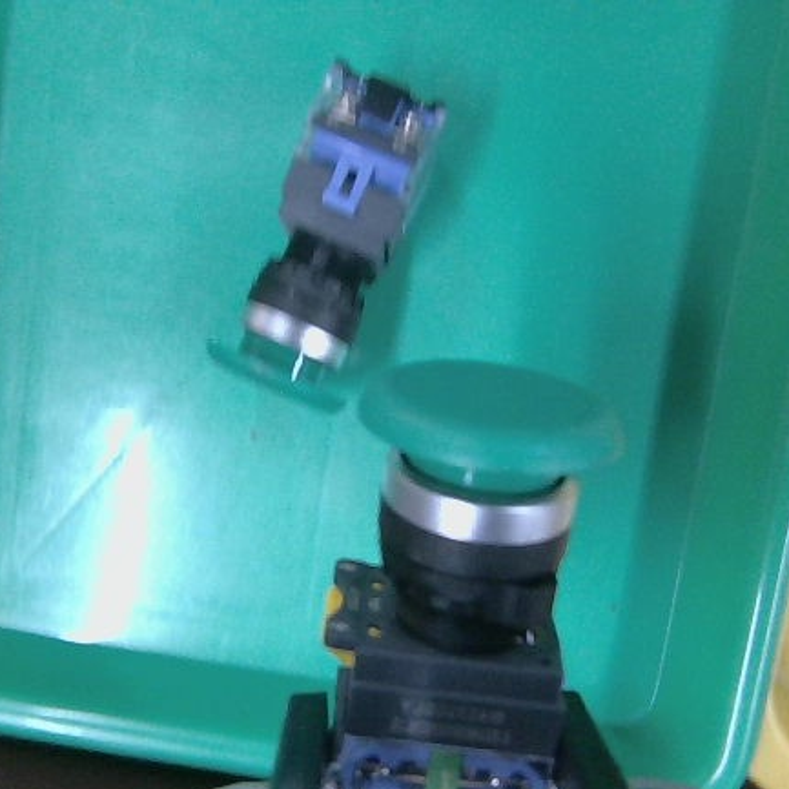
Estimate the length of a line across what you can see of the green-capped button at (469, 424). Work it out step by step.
True size ≈ 4.6 cm
Endpoints: (359, 412), (621, 441)
Size in pixels = √((621 − 359)² + (441 − 412)²) = 264 px
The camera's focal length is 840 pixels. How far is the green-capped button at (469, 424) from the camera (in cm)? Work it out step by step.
Distance from the camera = focal length × true size ÷ size in pixels = 840 × 4.6 ÷ 264 = 14.6 cm
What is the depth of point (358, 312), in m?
0.212
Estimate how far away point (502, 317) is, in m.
0.240
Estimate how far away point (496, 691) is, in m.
0.130
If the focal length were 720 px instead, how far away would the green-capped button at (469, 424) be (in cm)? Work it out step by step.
Distance from the camera = focal length × true size ÷ size in pixels = 720 × 4.6 ÷ 264 = 12.5 cm
